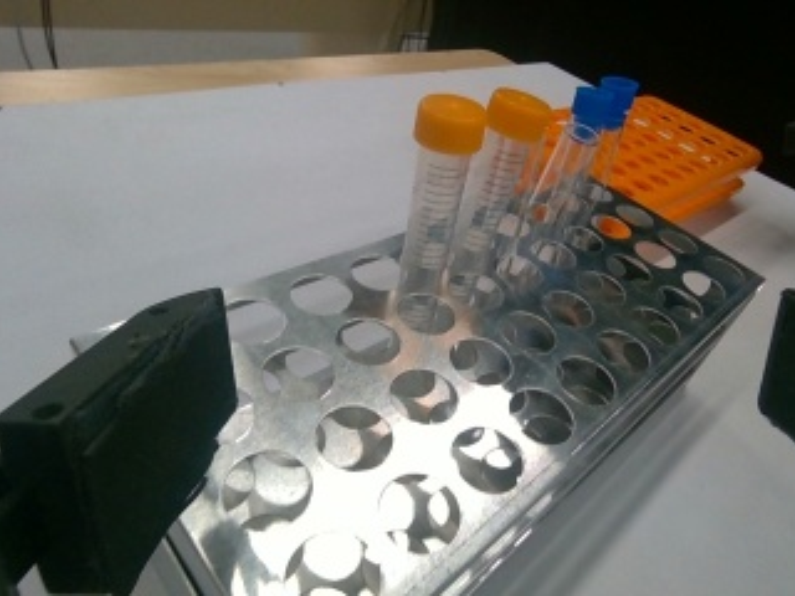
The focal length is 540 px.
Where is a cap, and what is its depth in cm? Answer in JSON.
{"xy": [453, 117], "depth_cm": 15.4}
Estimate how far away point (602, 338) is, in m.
0.18
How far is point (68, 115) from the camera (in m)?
0.35
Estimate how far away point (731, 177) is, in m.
0.42
